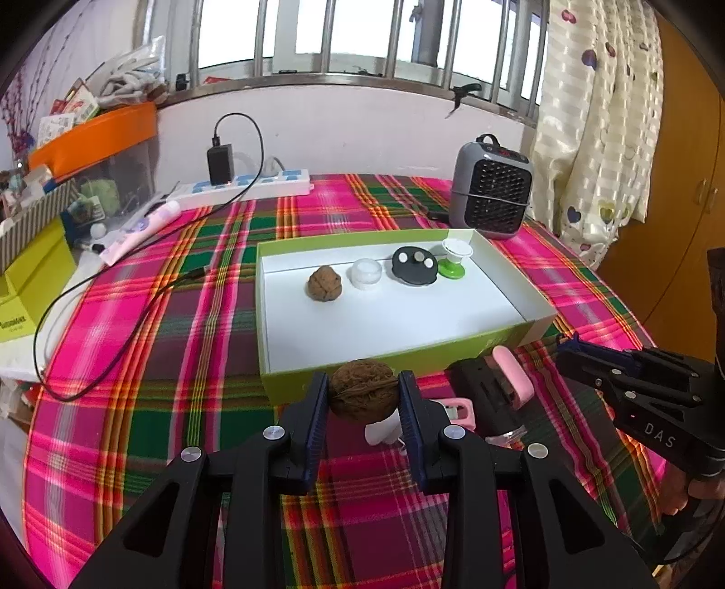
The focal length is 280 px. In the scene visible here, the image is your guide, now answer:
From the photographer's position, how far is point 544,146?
0.526m

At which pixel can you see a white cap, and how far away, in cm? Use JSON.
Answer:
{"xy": [366, 273], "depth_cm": 24.3}

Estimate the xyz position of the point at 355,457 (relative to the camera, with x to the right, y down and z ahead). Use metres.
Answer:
(-0.004, 0.087, 0.147)

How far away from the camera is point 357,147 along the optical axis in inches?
21.17

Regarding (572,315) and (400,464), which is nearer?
(400,464)

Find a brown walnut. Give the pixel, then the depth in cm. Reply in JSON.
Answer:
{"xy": [363, 397], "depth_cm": 10.5}

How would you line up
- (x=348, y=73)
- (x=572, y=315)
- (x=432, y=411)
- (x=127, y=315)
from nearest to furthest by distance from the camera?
(x=432, y=411) → (x=127, y=315) → (x=572, y=315) → (x=348, y=73)

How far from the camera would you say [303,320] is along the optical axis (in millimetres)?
221

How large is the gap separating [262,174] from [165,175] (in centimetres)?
28.2

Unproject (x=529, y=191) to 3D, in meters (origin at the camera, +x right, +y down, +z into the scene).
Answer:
(0.229, -0.160, 0.308)

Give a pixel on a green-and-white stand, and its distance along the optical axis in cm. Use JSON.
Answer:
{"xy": [456, 258], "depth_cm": 27.0}

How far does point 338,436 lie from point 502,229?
337 millimetres

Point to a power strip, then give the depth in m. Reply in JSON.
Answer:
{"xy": [283, 186], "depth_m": 0.404}

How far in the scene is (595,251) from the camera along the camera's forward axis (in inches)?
25.46

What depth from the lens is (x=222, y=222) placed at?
0.345 m

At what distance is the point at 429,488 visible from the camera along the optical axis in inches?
2.49

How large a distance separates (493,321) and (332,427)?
0.560 ft

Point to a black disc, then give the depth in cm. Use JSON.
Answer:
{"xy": [415, 265], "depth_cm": 26.3}

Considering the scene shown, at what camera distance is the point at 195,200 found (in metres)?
0.372

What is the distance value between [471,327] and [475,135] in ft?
1.888

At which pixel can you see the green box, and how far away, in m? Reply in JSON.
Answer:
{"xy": [295, 385], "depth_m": 0.154}

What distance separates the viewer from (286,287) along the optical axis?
0.247 metres

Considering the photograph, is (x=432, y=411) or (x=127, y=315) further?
(x=127, y=315)
